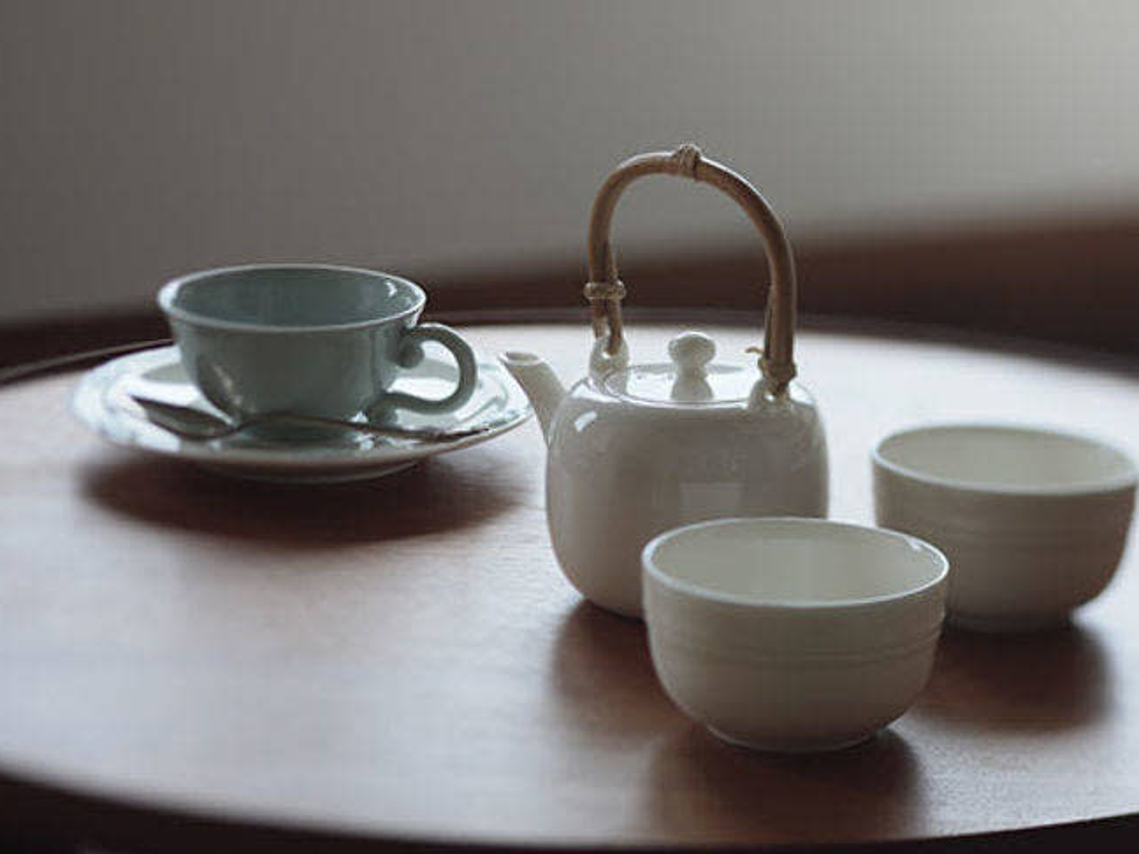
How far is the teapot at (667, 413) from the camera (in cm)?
97.6
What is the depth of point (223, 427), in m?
1.118
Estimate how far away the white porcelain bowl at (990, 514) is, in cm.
97.1
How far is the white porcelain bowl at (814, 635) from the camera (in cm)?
88.3
